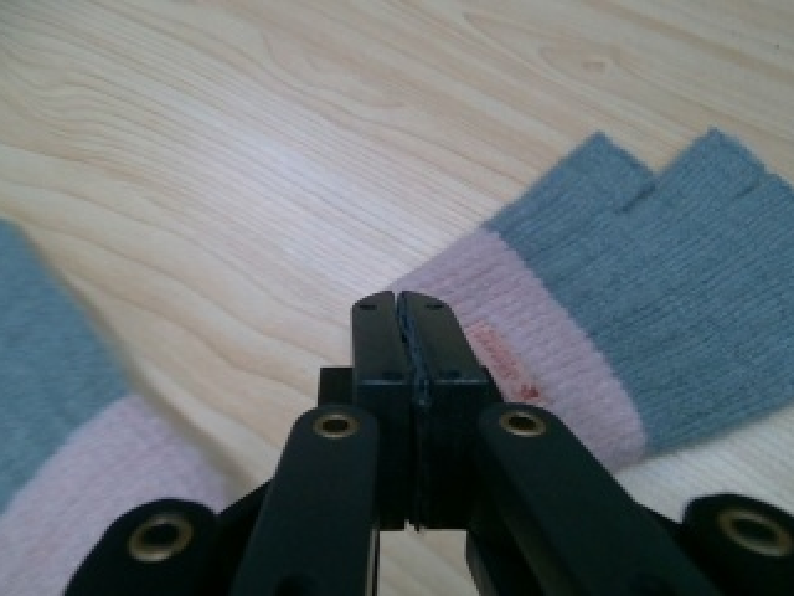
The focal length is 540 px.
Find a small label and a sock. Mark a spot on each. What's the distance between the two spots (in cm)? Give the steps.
Small label: at (514, 381), depth: about 16.0 cm
Sock: at (661, 296), depth: about 17.3 cm
Difference in the image plane: about 5.7 cm
Depth difference = 17.3 - 16.0 = 1.3 cm
Total distance = sqrt(difference in the image plane^2 + depth difference^2) = sqrt(5.7^2 + 1.3^2) = 5.8 cm
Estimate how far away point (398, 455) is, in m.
0.08
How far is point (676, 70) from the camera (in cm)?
22.5
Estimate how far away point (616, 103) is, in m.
0.22
